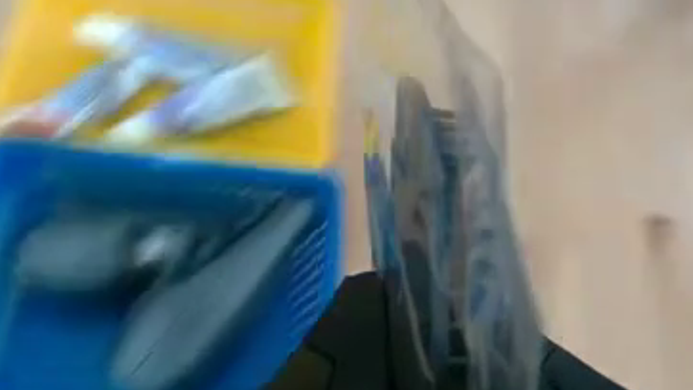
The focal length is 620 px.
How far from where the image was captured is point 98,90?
30.0 cm

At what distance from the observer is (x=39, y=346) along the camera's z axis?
0.906 feet

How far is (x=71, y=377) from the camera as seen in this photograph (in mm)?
274

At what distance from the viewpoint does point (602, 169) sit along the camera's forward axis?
0.39 meters

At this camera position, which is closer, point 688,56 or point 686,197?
point 686,197

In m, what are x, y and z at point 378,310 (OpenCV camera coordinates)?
(0.004, 0.016, 0.087)

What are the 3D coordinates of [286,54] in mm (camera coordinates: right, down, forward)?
(-35, -82, 358)

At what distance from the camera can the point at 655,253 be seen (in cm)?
37.3

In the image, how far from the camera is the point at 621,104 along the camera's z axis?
1.375 feet

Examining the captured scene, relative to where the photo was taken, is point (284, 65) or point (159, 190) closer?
point (159, 190)

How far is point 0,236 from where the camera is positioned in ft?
0.84

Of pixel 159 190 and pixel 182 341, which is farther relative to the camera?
pixel 159 190

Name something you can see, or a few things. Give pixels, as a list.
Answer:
- clear packet (435, 176)

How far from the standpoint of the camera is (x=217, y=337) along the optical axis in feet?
0.81

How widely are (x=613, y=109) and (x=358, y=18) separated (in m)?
0.18

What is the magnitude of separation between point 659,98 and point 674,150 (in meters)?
0.04

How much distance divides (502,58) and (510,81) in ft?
0.06

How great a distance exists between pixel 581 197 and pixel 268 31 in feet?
0.70
